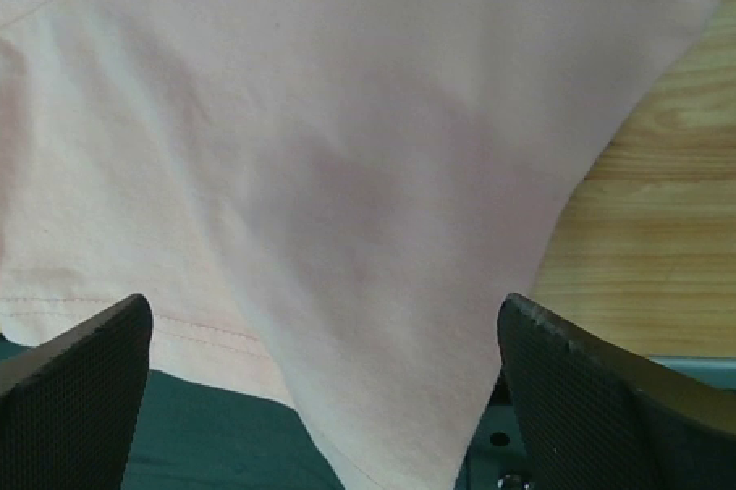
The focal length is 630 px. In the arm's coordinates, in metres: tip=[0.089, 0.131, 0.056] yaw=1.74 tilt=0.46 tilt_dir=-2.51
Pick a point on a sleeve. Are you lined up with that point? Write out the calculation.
Sleeve: pixel (325, 332)
Going straight down, the gripper lands at: (360, 235)
Offset right in the picture ≈ -0.011 m
Offset up in the picture ≈ -0.034 m
Picture right, in the arm's axes = (cos(yaw), sin(yaw)) = (cos(1.74), sin(1.74)) = (-0.168, 0.986)
Picture up, in the arm's axes = (-sin(yaw), cos(yaw)) = (-0.986, -0.168)
Move = offset right * picture right + offset up * picture up = -0.011 * (-0.168, 0.986) + (-0.034) * (-0.986, -0.168) = (0.035, -0.005) m
Target = tip + move = (0.089, 0.131) + (0.035, -0.005) = (0.124, 0.126) m
Length of the move = sqrt(0.035^2 + (-0.005)^2) = 0.035 m
Lined up (within 0.02 m)? 0.035 >= 0.02, so no
